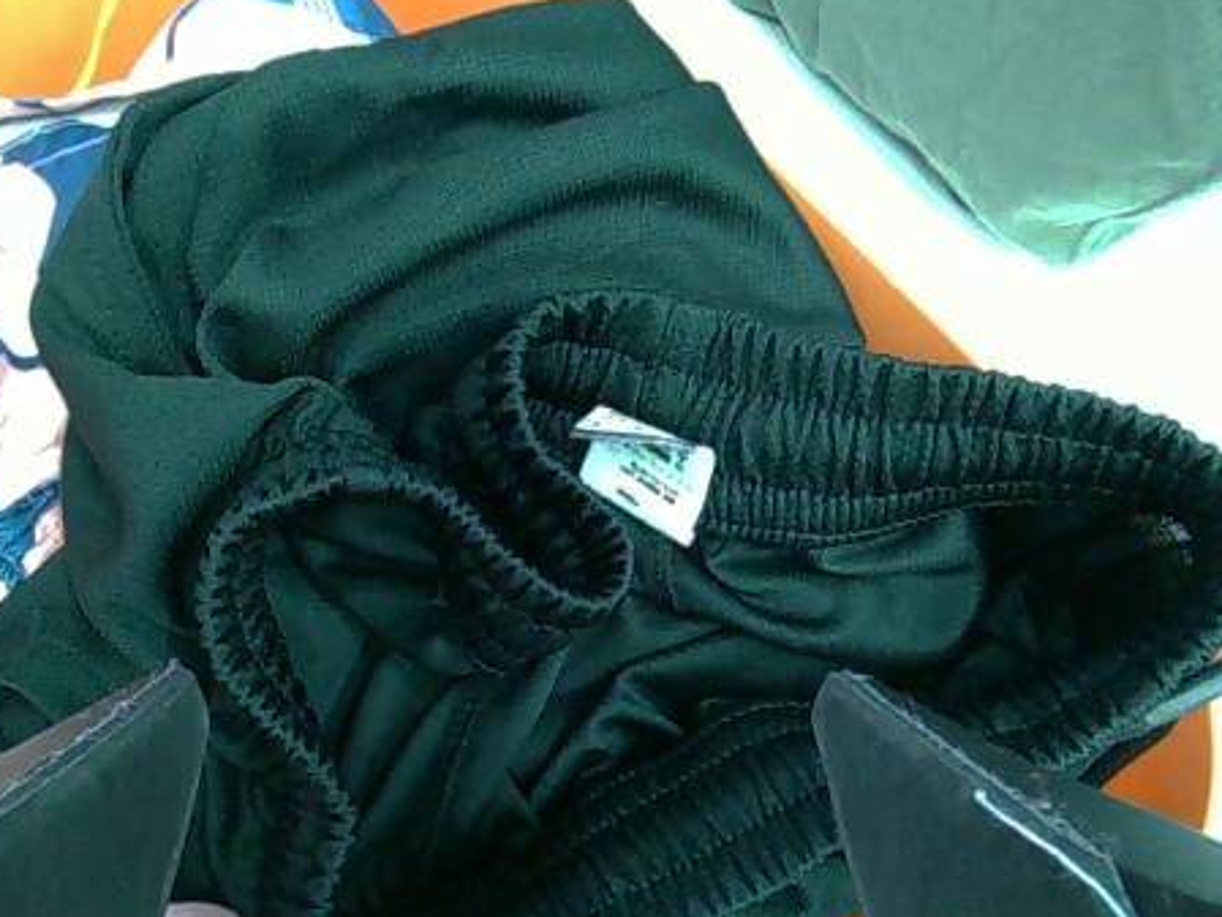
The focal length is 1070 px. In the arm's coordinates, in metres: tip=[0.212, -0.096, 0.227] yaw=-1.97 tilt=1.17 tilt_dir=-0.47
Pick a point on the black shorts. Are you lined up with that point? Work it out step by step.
Black shorts: pixel (553, 605)
Spot straight below the gripper: (442, 773)
Gap right in the image ~ 0.014 m
Gap up in the image ~ 0.026 m
Image right, in the arm's axes = (cos(yaw), sin(yaw)) = (cos(-1.97), sin(-1.97)) = (-0.389, -0.921)
Image up, in the arm's axes = (-sin(yaw), cos(yaw)) = (0.921, -0.389)
Move = gap right * image right + gap up * image up = 0.014 * (-0.389, -0.921) + 0.026 * (0.921, -0.389) = (0.018, -0.023) m
Target = tip + move = (0.212, -0.096) + (0.018, -0.023) = (0.230, -0.119) m
Distance to move = sqrt(0.018**2 + (-0.023)**2) = 0.029 m
Lined up (within 0.02 m)? 0.029 >= 0.02, so no
